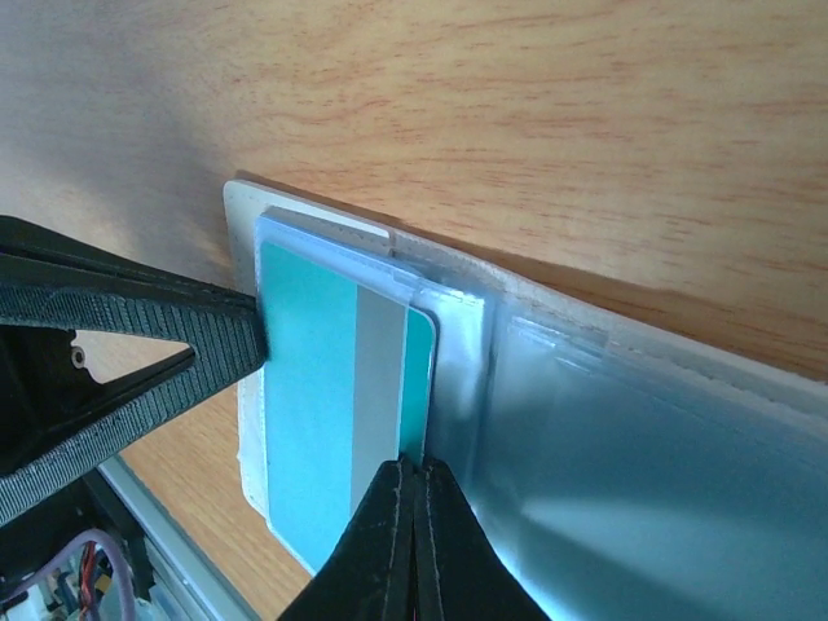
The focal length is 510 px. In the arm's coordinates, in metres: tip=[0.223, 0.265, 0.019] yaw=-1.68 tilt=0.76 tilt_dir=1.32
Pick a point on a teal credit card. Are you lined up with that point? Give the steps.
Teal credit card: at (349, 365)
Where the gripper would land if it went straight down: (449, 462)
Error right in the image ≈ -0.016 m
Error up in the image ≈ 0.020 m
Image right, in the arm's axes = (cos(yaw), sin(yaw)) = (cos(-1.68), sin(-1.68)) = (-0.109, -0.994)
Image up, in the arm's axes = (-sin(yaw), cos(yaw)) = (0.994, -0.109)
Move = error right × image right + error up × image up = -0.016 × (-0.109, -0.994) + 0.020 × (0.994, -0.109) = (0.022, 0.014) m
Goal = tip + move = (0.223, 0.265) + (0.022, 0.014) = (0.245, 0.279) m
Length of the move = √(0.022² + 0.014²) = 0.026 m
Lined up (within 0.02 m)? 0.026 ≥ 0.02, so no
